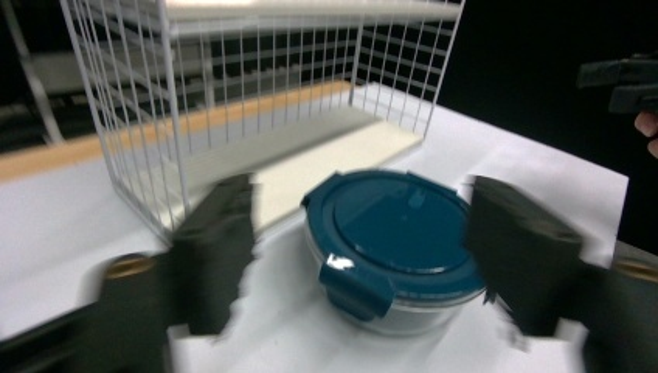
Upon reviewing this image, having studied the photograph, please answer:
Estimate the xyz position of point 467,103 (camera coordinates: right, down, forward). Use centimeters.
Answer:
(35.7, -21.5, 86.5)

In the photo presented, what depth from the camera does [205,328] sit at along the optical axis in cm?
7.1

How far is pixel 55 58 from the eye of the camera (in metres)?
1.394

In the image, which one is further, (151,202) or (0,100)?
(0,100)

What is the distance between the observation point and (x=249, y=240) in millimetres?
84

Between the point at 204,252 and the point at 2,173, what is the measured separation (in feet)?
1.449

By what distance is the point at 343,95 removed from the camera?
0.685 m

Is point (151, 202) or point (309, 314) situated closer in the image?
point (309, 314)

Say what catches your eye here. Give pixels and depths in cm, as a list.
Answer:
- container (393, 247): 23.5 cm

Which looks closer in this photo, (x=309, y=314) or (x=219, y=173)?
(x=309, y=314)

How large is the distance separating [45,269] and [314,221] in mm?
216

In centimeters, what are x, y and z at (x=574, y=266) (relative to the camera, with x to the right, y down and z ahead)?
(4.8, 1.6, 6.6)

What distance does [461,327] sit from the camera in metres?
0.267

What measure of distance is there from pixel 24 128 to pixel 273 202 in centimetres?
180.1

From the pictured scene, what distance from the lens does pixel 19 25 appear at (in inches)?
50.44

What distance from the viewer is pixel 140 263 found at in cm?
6.3

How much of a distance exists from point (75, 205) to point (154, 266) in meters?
0.339

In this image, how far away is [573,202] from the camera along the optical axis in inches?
17.62
